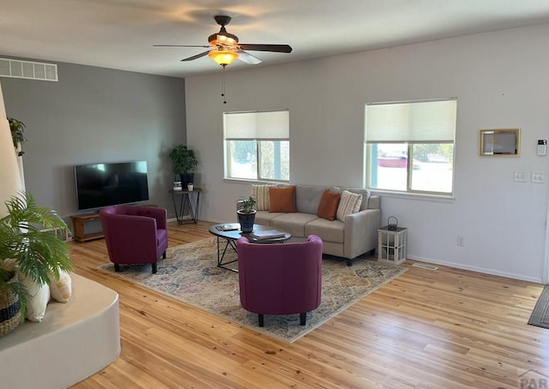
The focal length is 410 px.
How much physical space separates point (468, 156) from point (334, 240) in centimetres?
192

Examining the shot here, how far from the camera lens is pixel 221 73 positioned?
7.38 metres

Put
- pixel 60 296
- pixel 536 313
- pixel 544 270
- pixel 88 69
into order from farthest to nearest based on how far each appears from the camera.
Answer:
pixel 88 69
pixel 544 270
pixel 536 313
pixel 60 296

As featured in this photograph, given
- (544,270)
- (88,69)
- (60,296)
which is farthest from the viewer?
(88,69)

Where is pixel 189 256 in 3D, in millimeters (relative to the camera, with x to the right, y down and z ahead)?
(-1180, 857, 5703)

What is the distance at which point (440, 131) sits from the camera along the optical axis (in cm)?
516

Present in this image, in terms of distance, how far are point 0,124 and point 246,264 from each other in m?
2.32

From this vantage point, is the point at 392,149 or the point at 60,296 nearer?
the point at 60,296

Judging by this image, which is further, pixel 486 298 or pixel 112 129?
pixel 112 129

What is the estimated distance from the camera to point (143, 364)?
9.96 ft

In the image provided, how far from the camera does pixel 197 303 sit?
13.5 feet

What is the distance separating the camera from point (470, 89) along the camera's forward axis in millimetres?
4852

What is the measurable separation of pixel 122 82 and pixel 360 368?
6154 millimetres

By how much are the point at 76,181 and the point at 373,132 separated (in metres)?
4.57

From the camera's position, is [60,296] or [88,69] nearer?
[60,296]

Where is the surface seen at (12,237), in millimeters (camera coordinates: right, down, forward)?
(-1580, 259, 2486)

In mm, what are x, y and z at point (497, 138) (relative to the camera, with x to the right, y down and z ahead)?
(2564, -642, 4738)

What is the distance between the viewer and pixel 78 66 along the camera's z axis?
6.49m

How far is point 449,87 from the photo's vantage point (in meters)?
4.99

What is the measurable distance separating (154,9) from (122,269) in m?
3.11

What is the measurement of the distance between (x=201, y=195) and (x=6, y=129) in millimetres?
4863

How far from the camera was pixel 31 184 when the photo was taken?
609 cm

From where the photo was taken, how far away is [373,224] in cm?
554
